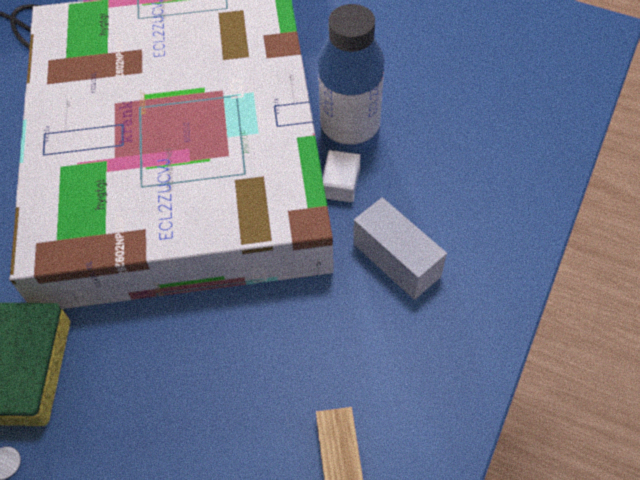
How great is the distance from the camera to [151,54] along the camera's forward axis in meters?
0.565

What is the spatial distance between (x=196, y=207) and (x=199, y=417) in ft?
0.438

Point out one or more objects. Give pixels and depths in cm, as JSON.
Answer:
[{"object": "box", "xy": [165, 152], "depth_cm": 51.6}]

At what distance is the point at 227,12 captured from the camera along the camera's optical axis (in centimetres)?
58.7

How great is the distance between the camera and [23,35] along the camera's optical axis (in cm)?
64.6

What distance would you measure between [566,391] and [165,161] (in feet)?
2.843

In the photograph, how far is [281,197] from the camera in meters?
0.495

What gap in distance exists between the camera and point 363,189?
55.4cm

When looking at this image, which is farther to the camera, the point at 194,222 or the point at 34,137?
the point at 34,137

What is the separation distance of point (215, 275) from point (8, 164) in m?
0.201

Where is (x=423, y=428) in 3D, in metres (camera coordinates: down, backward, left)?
(0.115, -0.461, -0.063)

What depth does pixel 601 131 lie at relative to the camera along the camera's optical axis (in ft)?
1.893

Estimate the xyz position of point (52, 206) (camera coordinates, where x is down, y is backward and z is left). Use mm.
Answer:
(-22, -495, 175)

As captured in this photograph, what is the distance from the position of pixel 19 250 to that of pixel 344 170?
0.224 m

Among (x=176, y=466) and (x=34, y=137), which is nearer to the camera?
(x=176, y=466)

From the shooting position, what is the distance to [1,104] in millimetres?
606

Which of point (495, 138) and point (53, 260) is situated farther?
point (495, 138)

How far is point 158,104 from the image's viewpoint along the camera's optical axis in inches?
21.23
